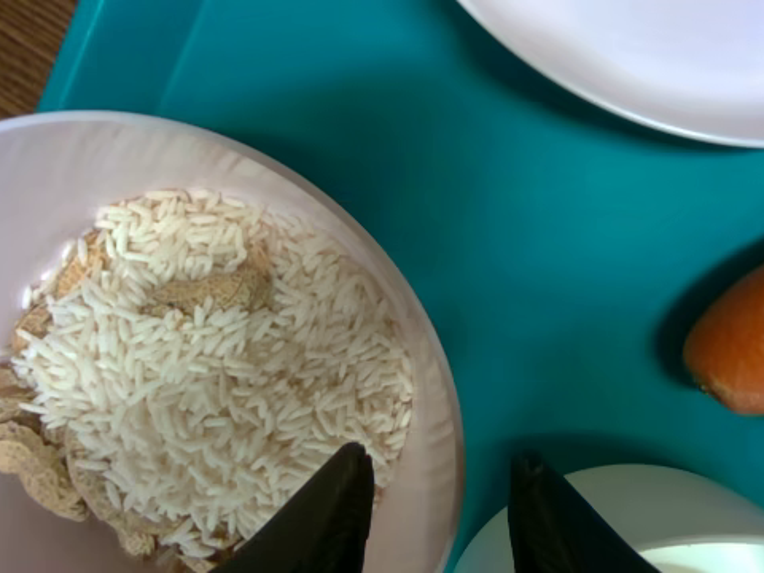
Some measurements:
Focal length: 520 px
- If we drive the gripper forward 4 centimetres, do the fingertips stop short of the point where they'd be even with the plate seen at (732, 72)? (Y/N)
- Y
- moving the gripper 3.2 centimetres forward: do the fingertips end up short of the rice? (Y/N)
- N
- Is the rice to the left or right of the gripper in the image?
- left
- To back the gripper away from the plate seen at (732, 72) along the image's horizontal axis, should it move left or right?
- left
